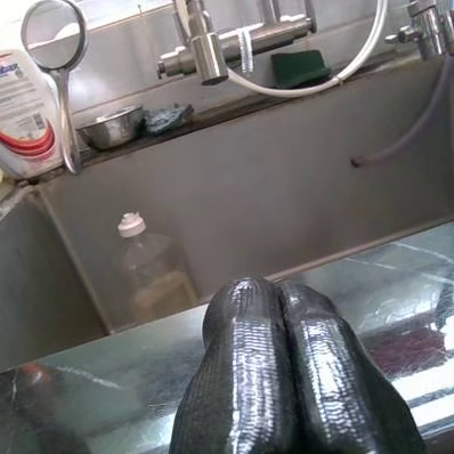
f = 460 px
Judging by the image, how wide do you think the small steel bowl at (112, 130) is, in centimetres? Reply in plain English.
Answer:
I'd put it at 3.4cm.
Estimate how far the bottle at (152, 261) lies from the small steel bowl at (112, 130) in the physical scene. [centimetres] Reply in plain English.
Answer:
Straight line: 16.0cm.
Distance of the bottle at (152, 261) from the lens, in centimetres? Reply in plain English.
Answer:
The depth is 52.0cm.
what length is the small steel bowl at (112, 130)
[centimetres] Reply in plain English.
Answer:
7.2cm.
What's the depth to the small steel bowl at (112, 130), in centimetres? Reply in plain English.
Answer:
I'd estimate 52.7cm.
